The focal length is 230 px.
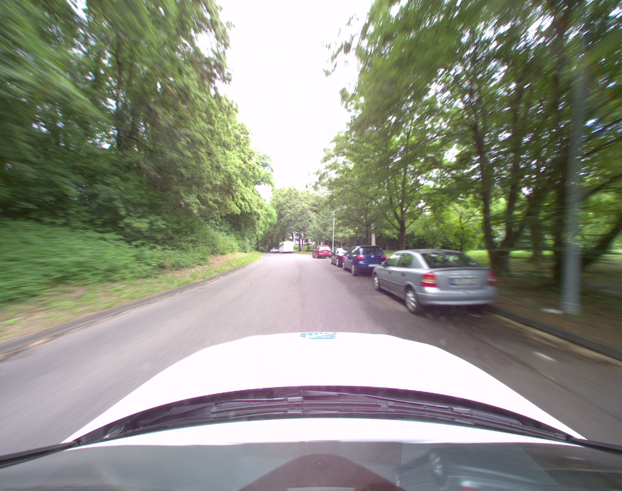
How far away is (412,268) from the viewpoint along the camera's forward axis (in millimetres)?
5329

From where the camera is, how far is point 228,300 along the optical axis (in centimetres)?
670

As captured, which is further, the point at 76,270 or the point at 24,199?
the point at 24,199

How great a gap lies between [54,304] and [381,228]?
67.8 feet

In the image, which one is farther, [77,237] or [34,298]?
[77,237]

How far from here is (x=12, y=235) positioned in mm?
6233

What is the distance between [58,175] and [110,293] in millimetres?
5030

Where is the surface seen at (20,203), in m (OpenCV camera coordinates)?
(-10.08, -1.38, 7.97)

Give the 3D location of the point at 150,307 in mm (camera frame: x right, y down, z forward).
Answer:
(-4108, 1569, 5804)

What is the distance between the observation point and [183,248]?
1317 centimetres

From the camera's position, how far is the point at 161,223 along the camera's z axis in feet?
33.5

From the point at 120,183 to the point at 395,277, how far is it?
34.1 ft

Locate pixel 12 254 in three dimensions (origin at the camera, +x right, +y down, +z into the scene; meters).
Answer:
(-7.08, 0.24, 5.45)

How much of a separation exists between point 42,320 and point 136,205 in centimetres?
717

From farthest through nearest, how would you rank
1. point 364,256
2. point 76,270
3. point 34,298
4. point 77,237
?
point 364,256, point 77,237, point 76,270, point 34,298

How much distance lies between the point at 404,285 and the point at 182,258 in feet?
33.7

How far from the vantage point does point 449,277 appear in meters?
4.74

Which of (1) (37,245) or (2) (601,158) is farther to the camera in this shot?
(2) (601,158)

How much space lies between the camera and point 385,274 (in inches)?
274

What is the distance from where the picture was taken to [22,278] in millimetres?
4925

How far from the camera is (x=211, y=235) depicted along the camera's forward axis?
18.5 metres

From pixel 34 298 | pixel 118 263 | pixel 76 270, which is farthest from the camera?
pixel 118 263

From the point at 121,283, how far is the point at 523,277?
11.7m
